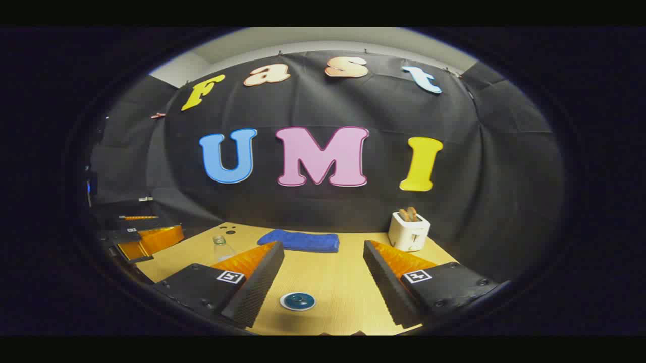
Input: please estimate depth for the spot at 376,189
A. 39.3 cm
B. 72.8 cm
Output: B
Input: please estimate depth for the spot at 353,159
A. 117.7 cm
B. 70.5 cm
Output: B
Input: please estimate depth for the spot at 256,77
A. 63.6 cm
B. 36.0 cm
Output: A
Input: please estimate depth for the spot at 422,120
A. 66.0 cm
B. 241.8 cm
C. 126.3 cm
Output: A
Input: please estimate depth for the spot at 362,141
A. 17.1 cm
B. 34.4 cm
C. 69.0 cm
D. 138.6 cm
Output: C
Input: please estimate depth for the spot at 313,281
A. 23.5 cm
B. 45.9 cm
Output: B
